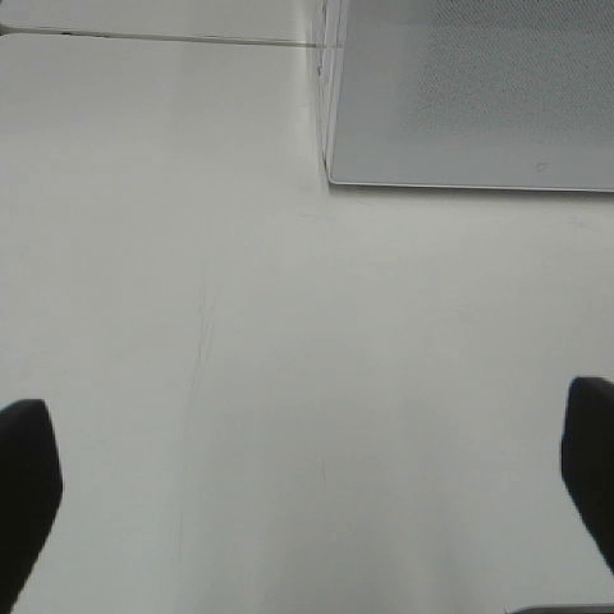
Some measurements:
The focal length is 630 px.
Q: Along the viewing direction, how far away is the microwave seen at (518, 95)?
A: roughly 46.0cm
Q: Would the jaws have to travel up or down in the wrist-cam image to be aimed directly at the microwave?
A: up
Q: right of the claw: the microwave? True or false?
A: true
